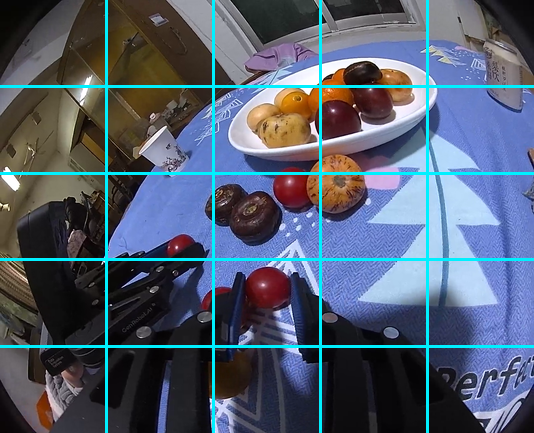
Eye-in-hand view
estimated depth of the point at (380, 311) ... 9.3 centimeters
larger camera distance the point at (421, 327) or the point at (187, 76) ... the point at (187, 76)
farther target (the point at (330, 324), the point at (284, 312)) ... the point at (284, 312)
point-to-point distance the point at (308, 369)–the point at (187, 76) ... 135.6 centimeters
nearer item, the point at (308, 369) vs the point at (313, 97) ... the point at (308, 369)
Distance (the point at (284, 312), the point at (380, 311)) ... 5.8 centimeters
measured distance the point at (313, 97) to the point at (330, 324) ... 19.4 centimeters
